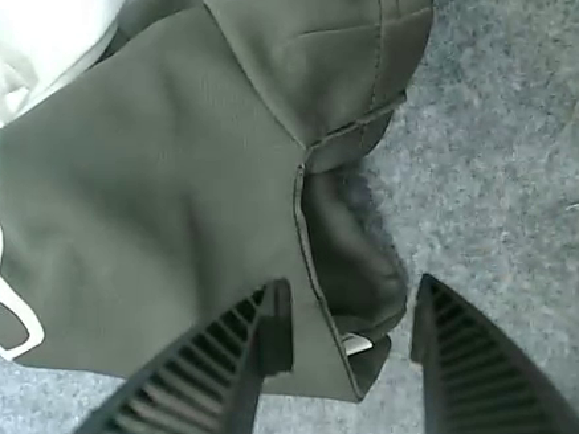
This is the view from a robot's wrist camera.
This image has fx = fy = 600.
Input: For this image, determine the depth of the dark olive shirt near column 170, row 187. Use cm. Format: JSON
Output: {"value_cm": 17}
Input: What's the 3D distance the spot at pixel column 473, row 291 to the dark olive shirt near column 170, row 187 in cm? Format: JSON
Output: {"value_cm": 13}
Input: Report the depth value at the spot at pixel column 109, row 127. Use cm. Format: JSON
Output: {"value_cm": 17}
